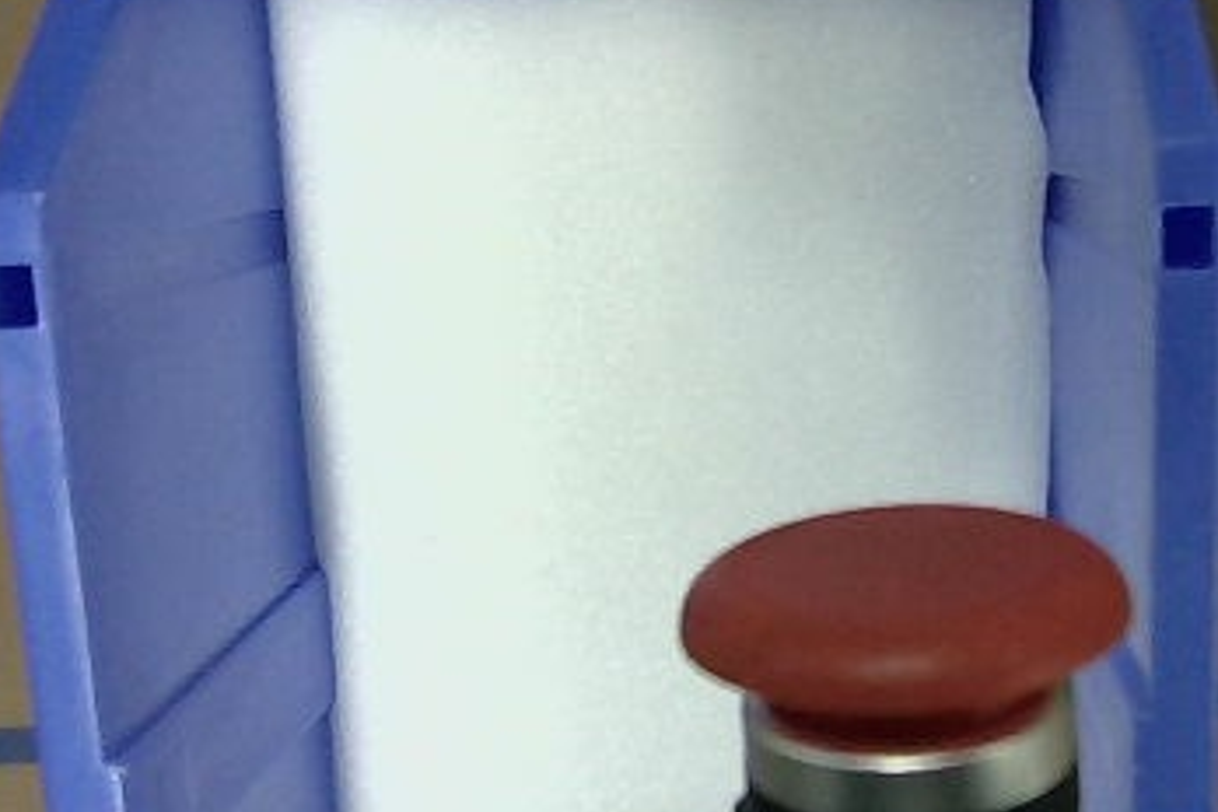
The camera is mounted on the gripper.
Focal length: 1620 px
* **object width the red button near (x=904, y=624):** 4.0 cm
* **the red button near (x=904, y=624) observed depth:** 13.8 cm
